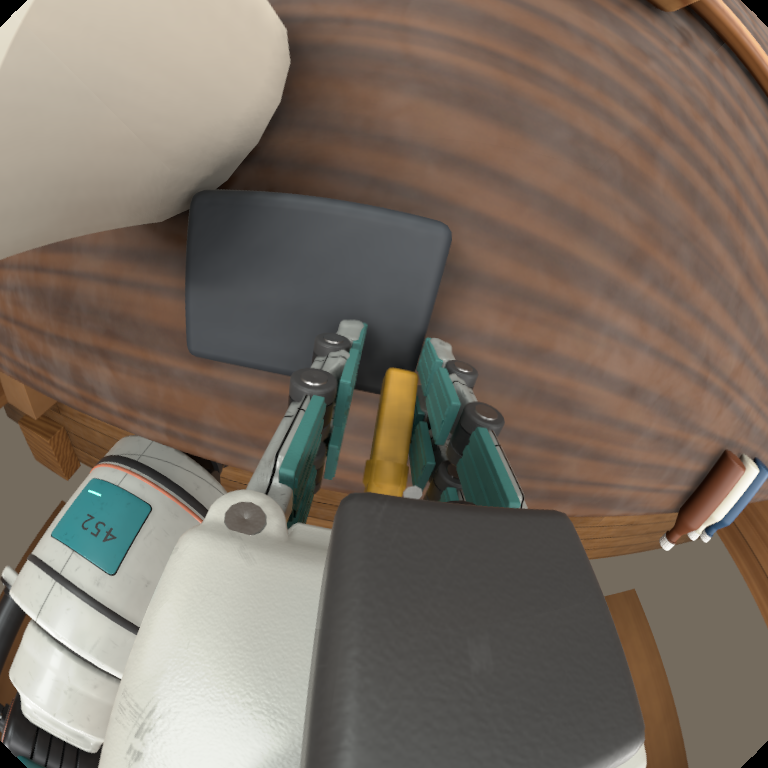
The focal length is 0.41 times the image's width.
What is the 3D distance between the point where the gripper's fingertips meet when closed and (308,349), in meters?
0.048

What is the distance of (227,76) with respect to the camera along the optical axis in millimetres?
72

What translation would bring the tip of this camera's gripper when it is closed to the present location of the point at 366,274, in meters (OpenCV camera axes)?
(-0.009, -0.055, -0.006)

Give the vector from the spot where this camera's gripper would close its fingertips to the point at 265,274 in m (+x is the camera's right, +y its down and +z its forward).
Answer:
(-0.060, -0.057, -0.007)

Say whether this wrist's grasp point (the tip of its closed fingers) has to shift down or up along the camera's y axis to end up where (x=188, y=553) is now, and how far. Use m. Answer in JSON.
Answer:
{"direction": "down", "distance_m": 0.024}

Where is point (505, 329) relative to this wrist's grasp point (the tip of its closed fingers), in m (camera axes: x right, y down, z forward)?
(0.081, -0.040, 0.051)

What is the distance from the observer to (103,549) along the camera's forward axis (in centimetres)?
22.9

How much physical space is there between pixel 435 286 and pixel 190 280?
131mm

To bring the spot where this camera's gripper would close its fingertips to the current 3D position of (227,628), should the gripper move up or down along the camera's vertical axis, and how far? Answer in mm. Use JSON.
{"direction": "down", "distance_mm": 30}

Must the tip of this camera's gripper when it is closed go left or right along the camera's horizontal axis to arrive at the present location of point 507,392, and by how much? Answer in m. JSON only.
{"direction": "right", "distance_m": 0.091}

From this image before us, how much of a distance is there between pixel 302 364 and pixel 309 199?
86 mm

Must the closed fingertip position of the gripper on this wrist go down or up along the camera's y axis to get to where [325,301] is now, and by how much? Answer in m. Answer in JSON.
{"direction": "up", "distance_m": 0.043}

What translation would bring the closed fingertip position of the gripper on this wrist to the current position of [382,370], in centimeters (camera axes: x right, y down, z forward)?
(-0.2, -1.0, 1.8)

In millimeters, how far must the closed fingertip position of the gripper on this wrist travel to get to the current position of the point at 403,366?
23

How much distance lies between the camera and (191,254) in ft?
0.447

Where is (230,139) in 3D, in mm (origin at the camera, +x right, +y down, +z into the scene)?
(-75, -119, 109)

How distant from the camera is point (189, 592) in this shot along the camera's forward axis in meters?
0.032

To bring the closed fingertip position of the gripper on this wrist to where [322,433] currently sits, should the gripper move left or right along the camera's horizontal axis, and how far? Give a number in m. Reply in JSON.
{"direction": "left", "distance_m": 0.021}

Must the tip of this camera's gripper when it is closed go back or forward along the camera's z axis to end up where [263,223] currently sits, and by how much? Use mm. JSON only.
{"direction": "back", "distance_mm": 19}

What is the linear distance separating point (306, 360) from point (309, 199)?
0.273 ft
